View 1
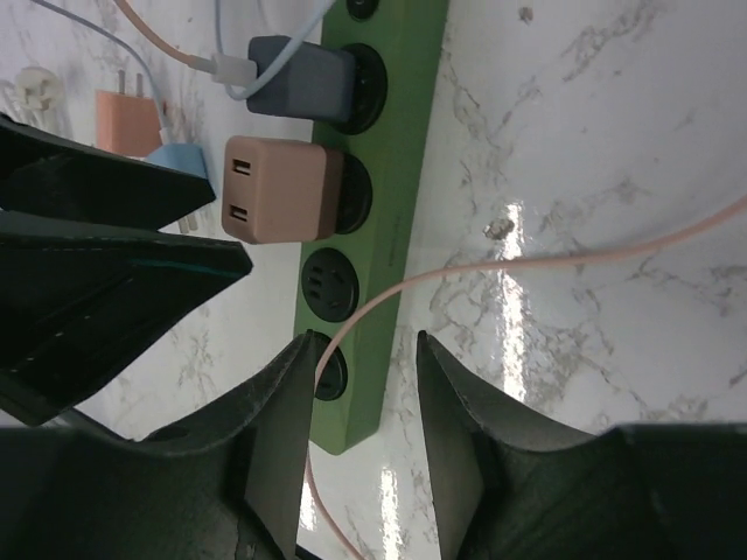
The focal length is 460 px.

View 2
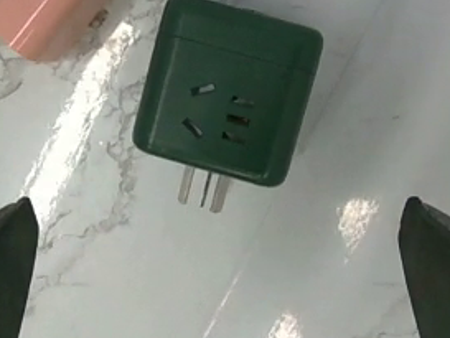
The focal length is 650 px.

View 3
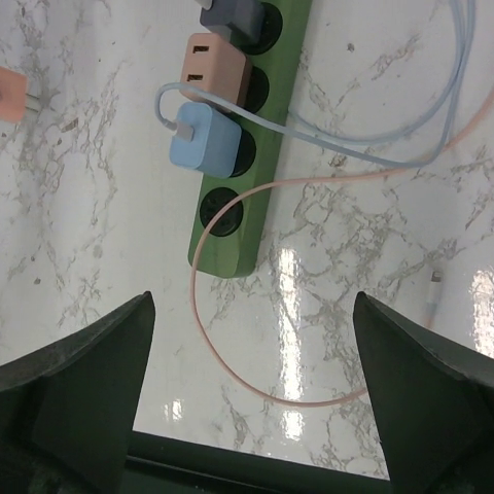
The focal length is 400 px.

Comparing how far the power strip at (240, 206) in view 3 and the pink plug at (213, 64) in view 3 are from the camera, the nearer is the pink plug.
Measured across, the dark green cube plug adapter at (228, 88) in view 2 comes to 2.1 inches.
